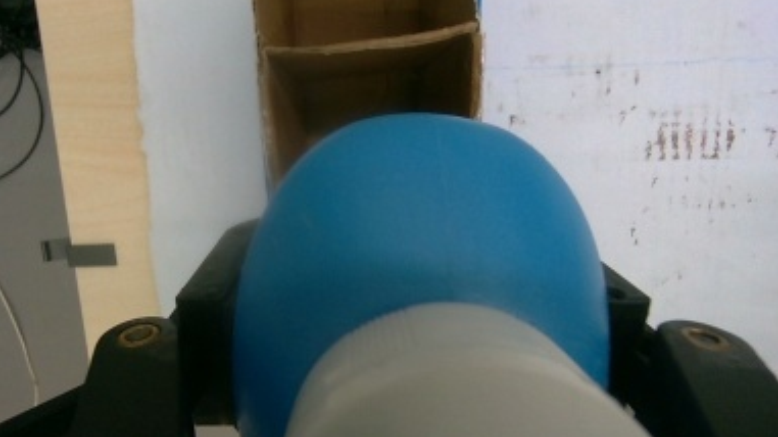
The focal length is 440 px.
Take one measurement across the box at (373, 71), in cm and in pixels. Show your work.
Physical size: about 9.9 cm
Opposite edges: (259, 80), (479, 64)
Size in pixels = sqrt((479 - 259)^2 + (80 - 64)^2) = 221 px
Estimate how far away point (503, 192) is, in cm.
7.6
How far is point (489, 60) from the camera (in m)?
0.353
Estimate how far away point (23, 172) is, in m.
1.040
